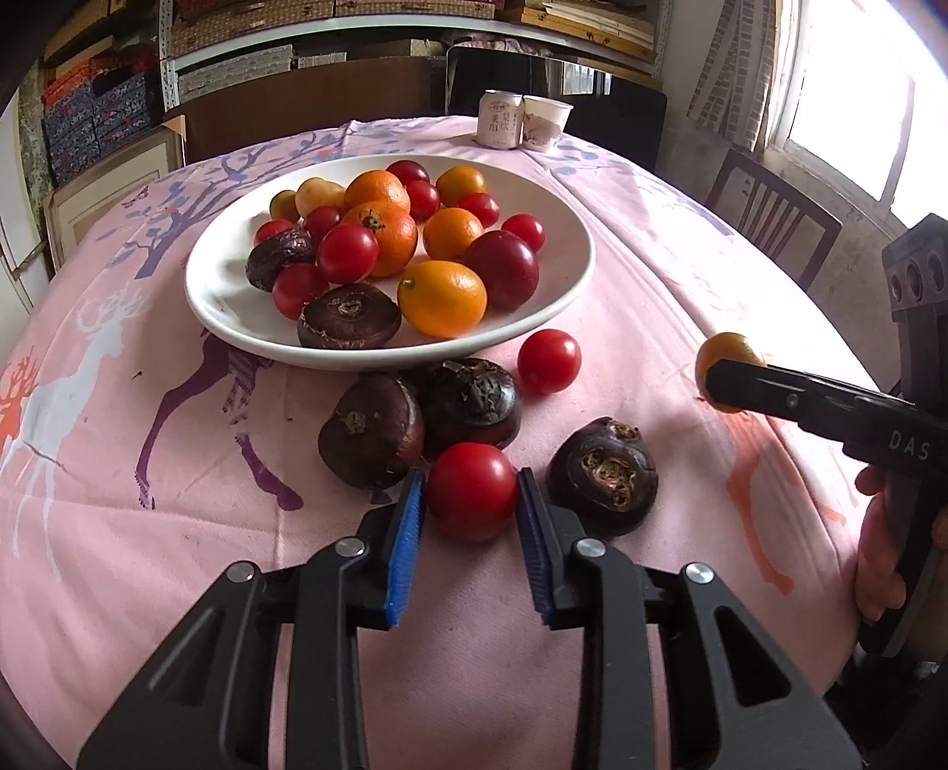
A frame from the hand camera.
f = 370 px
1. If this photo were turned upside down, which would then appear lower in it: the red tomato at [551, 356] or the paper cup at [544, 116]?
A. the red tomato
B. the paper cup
B.
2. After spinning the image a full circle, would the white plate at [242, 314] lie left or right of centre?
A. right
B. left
B.
